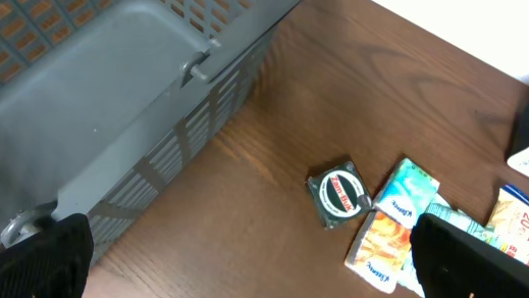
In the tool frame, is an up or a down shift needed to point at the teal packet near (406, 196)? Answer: It's down.
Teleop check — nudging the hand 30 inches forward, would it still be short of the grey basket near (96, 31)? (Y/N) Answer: N
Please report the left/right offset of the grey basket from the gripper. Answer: Looks like 8.2 inches left.
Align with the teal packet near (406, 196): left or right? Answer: Looks like right.
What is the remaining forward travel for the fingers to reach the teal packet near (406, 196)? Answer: The teal packet near (406, 196) is 9.7 inches ahead.
